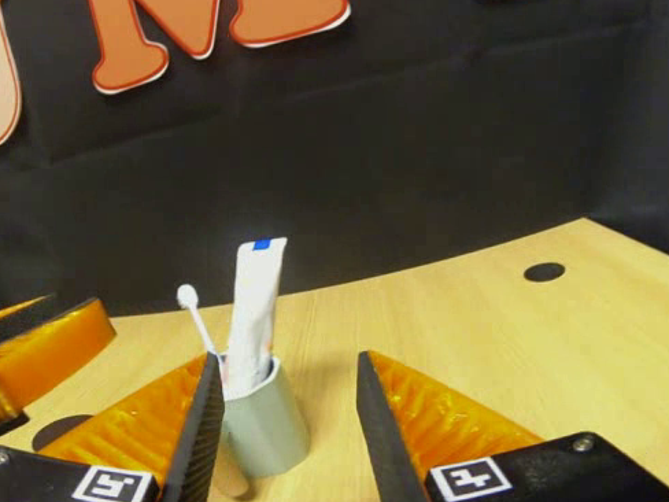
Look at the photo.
(1) Looking at this photo, what's the depth of the point at (507, 298)?
Solution: approx. 460 mm
(2) Which one's further back, the point at (162, 313) or the point at (363, 132)?
Solution: the point at (162, 313)
(3) For the point at (465, 13) and the point at (632, 147), whose distance to the camera is larger?
Solution: the point at (632, 147)
(4) How far from the point at (465, 13) is the point at (363, 132)?
Solution: approx. 220 mm
(5) From where the camera sits, does the point at (188, 100) lie nearer than the point at (126, 412)? Return a boolean.
Solution: false
(6) So how far is the point at (507, 298) from the point at (126, 412)?
Solution: approx. 431 mm
